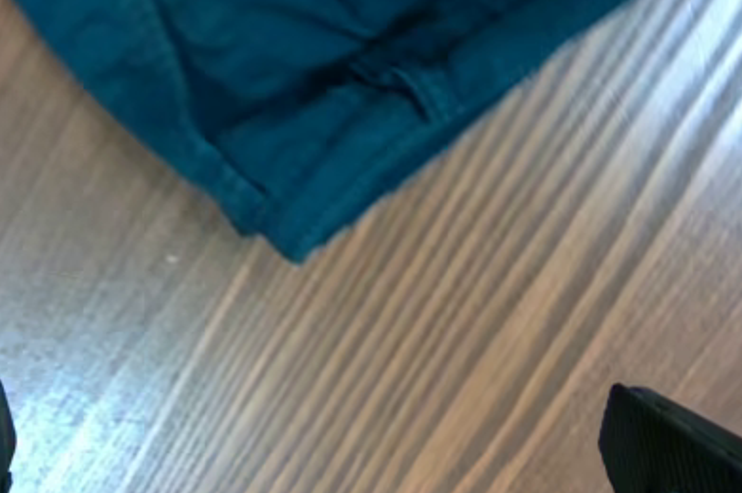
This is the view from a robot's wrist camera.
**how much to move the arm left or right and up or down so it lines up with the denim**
left: 0.4 in, then up: 1.5 in

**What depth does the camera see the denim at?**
8.9 in

